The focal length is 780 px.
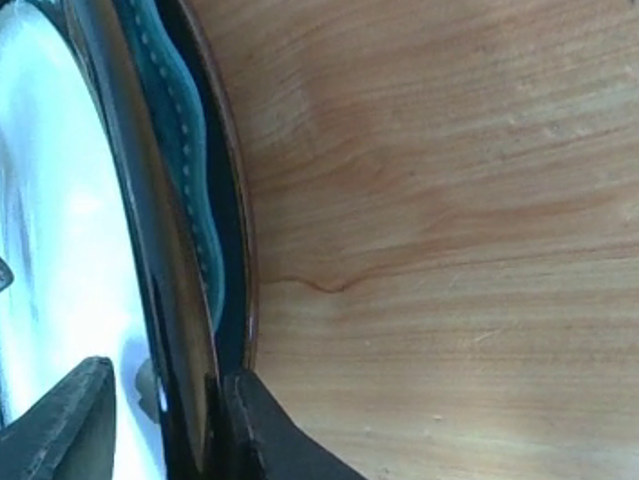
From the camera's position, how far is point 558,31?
0.15 meters

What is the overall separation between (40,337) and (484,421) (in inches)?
5.13

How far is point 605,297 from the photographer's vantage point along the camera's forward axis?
15.4cm

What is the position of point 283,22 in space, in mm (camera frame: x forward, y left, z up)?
(192, 10, 53)

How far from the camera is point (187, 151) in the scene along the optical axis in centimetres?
17.1

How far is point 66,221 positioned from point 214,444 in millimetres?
109

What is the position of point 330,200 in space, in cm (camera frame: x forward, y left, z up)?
(19.5, -0.2, 1.0)

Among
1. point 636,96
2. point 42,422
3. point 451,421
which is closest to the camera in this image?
point 42,422

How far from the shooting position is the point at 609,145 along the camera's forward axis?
0.15 m

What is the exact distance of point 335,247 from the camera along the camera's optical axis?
197mm

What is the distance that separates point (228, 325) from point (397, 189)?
4.9cm

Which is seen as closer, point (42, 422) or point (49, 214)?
point (42, 422)

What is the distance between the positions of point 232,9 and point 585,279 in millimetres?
110

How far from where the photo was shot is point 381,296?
191 millimetres

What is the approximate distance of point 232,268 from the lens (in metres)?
0.18

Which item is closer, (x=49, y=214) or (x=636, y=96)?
(x=636, y=96)

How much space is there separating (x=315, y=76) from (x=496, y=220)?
0.183ft

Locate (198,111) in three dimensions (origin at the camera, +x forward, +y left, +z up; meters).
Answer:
(0.171, 0.027, 0.028)

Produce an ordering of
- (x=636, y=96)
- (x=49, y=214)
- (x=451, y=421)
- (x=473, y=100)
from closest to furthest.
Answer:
(x=636, y=96)
(x=473, y=100)
(x=451, y=421)
(x=49, y=214)

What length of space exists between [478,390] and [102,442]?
8.8 centimetres

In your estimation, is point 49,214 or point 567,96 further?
point 49,214

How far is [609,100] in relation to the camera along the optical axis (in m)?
0.15

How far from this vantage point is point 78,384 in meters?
0.12
